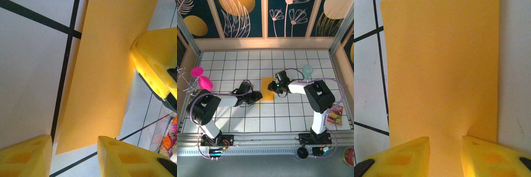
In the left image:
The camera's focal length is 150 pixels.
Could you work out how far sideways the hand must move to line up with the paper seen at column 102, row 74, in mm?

Right by 23 millimetres

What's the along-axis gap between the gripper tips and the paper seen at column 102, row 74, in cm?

4.3 centimetres

